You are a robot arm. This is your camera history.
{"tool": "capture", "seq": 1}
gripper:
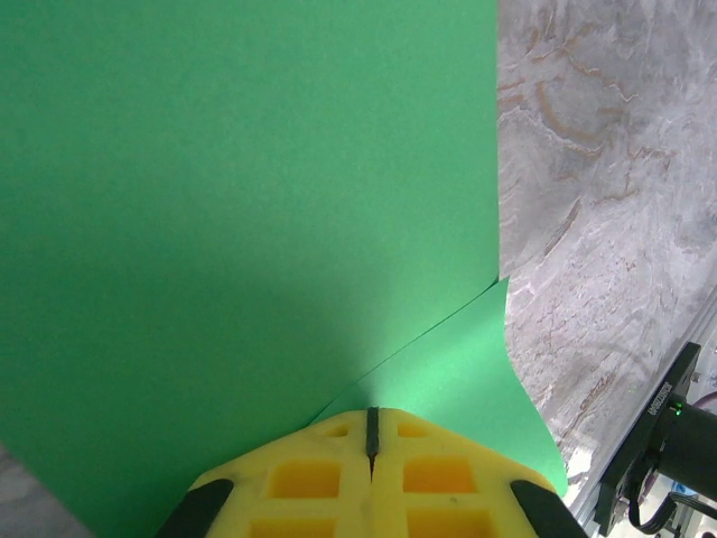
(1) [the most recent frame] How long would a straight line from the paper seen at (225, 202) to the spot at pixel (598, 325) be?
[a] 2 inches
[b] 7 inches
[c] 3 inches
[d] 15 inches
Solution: b
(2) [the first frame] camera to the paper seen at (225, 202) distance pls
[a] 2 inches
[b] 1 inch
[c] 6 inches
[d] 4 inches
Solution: a
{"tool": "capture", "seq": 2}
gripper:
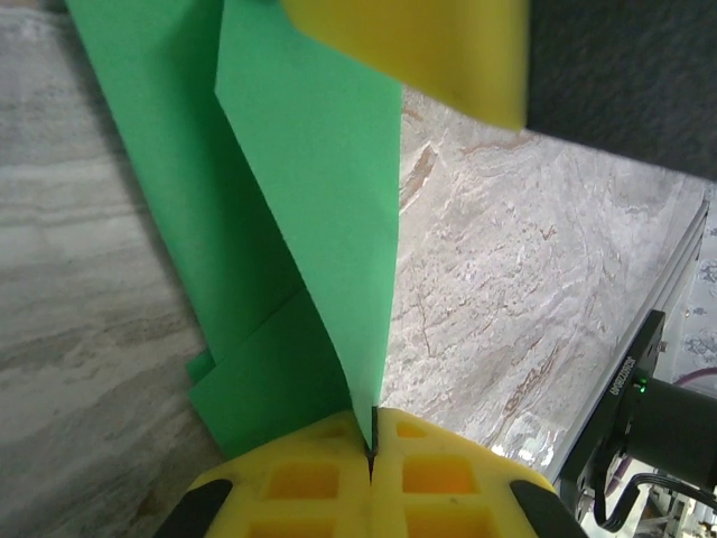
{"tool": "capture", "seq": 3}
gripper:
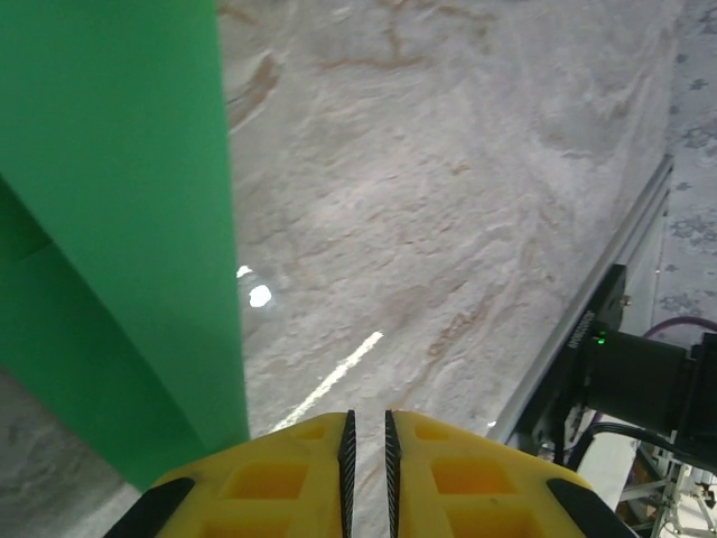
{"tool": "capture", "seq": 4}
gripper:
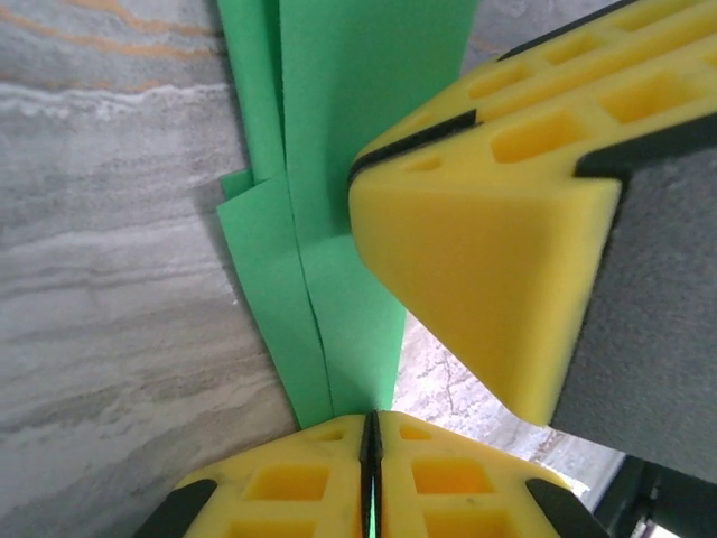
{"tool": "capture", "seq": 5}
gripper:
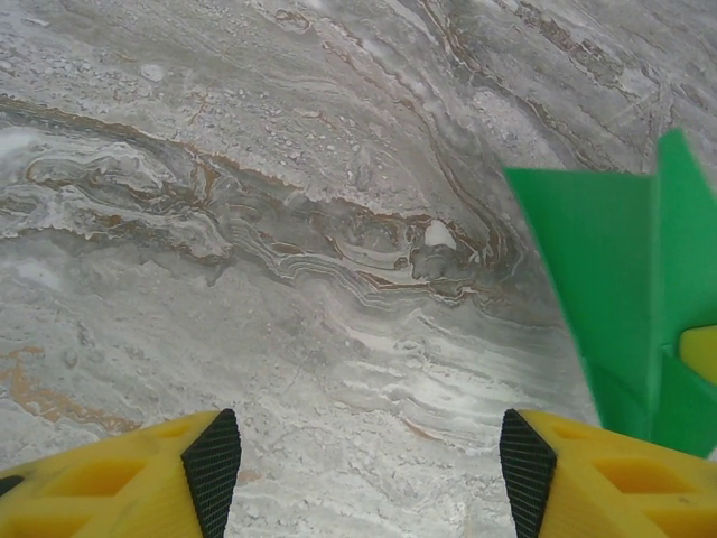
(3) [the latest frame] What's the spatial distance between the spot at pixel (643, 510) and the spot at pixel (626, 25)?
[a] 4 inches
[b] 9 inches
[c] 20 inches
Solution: c
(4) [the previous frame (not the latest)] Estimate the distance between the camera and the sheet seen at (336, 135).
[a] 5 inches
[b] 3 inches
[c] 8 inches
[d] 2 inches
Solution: b
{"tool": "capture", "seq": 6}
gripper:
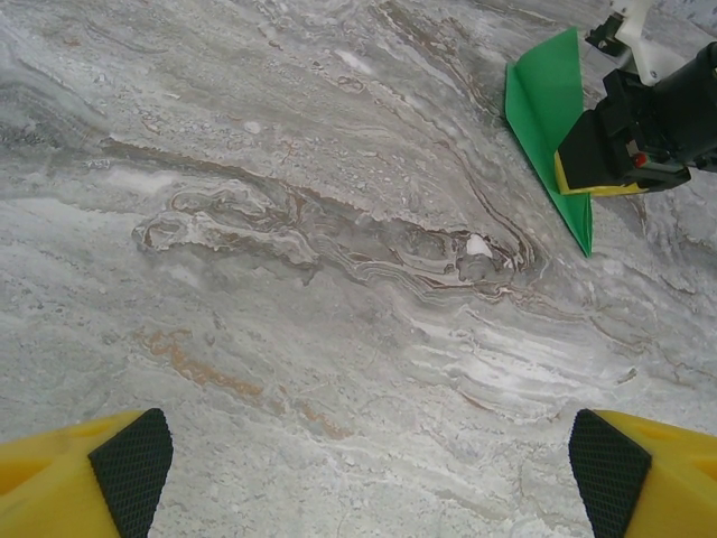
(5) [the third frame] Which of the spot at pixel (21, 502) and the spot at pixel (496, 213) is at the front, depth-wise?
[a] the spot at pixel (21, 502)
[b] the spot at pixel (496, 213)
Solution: a
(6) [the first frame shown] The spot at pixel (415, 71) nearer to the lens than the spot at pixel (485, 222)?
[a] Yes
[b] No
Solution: a
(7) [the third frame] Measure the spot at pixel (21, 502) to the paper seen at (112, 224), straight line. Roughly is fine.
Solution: 2 inches
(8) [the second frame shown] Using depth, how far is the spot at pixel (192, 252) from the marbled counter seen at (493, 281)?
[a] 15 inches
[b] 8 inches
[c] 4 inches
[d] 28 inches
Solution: c
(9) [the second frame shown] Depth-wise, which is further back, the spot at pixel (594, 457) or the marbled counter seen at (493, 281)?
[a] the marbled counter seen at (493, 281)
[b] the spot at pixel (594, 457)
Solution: b
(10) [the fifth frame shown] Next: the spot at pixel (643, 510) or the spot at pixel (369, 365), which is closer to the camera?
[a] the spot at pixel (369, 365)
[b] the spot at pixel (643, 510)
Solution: b
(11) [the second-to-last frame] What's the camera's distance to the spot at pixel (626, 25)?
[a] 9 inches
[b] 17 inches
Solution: b
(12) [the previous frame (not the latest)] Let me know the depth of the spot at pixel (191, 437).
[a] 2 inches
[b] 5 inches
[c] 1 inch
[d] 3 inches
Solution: d
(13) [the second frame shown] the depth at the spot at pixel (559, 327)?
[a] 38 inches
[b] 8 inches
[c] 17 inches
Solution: b
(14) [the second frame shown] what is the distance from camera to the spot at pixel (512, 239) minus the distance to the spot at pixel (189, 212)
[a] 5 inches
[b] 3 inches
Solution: b
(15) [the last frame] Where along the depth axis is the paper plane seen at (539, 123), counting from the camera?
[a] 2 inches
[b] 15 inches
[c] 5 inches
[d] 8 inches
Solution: b
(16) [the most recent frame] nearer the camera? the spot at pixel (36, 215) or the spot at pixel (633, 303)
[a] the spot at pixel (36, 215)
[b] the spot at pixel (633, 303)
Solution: a
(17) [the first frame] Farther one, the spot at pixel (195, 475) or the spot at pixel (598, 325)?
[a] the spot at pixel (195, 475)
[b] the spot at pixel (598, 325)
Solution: b
